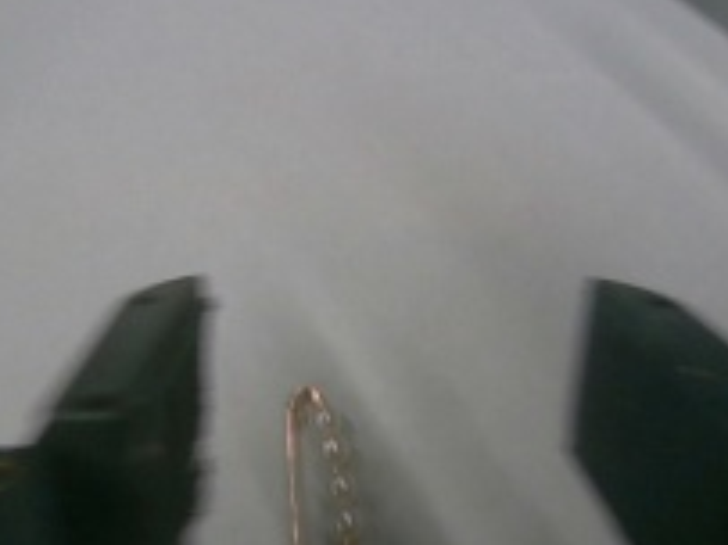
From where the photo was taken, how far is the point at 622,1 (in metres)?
0.184

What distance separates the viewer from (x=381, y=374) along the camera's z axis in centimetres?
13.9

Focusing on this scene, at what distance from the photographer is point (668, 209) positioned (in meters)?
0.153

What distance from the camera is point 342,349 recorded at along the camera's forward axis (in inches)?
5.60

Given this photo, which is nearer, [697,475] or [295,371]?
[697,475]

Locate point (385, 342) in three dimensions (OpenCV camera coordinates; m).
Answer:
(0.004, 0.013, 0.142)

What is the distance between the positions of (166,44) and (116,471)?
14.6 centimetres

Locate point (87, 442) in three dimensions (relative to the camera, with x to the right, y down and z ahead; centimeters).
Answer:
(-2.4, 1.5, 6.7)

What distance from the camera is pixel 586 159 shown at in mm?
161

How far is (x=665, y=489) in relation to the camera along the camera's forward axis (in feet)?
0.253

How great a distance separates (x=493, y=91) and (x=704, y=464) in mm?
116

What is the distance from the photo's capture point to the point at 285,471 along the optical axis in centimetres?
13.1

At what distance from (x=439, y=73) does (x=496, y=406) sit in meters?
0.080

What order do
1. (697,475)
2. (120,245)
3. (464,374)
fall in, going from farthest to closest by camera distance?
(120,245), (464,374), (697,475)

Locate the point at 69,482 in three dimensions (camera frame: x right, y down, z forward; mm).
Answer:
(-26, 19, 67)

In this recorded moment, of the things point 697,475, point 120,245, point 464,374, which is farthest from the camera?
point 120,245

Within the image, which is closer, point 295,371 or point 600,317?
point 600,317

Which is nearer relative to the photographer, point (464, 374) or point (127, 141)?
point (464, 374)

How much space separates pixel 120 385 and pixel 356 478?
0.218 feet

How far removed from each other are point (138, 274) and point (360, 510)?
0.214 feet

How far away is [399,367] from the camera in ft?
0.458

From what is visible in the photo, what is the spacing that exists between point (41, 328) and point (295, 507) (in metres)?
0.063

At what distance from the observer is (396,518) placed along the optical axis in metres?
0.125
